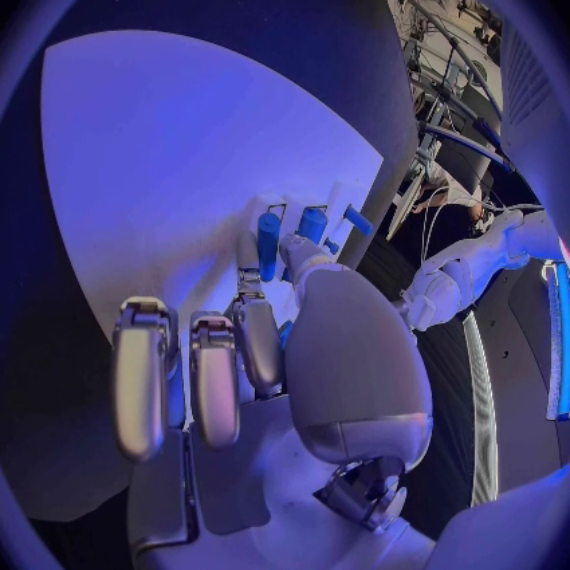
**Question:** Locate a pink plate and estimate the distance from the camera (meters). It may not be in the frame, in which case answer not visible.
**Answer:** not visible

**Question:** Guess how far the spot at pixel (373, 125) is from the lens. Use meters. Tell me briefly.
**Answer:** Looking through the camera, the spot at pixel (373, 125) is about 0.187 metres away.

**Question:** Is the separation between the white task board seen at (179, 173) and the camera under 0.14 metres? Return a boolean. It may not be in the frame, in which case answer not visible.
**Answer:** True.

